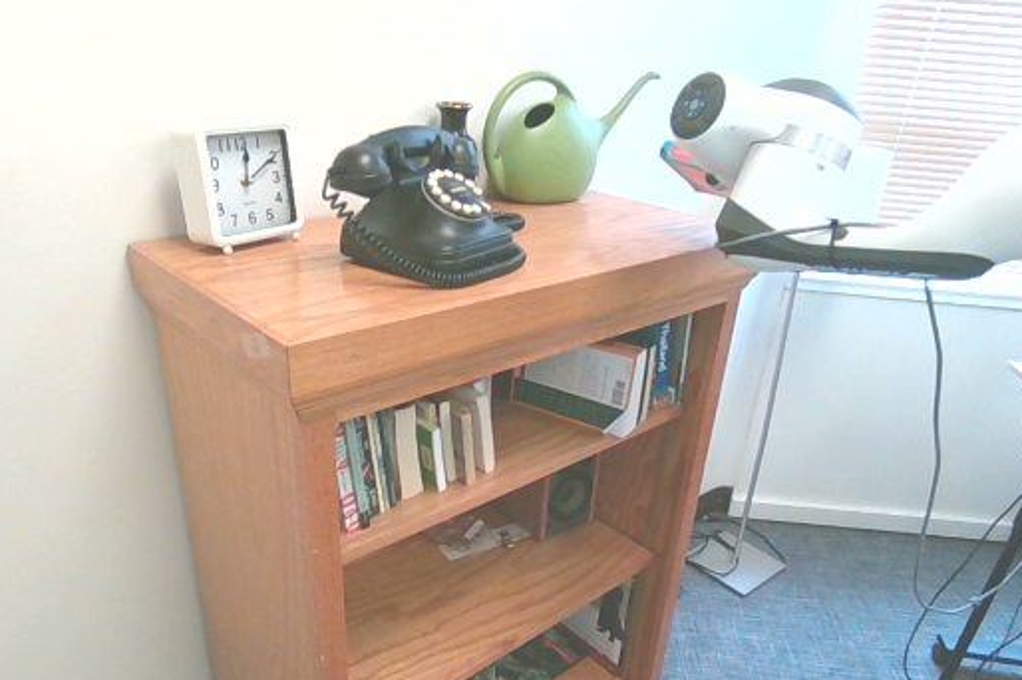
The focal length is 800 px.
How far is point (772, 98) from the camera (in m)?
0.770
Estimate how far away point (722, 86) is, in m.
0.779
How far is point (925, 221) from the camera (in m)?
0.677
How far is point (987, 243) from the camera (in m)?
0.648
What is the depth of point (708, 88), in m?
0.787
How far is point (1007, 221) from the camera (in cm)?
62.9
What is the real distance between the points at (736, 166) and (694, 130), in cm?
7.6
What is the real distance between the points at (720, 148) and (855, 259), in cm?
18.3
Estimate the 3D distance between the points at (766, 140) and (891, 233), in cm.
15.6
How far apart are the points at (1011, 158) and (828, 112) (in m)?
0.176
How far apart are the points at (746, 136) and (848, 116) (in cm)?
9.0
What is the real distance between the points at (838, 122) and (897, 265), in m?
0.156
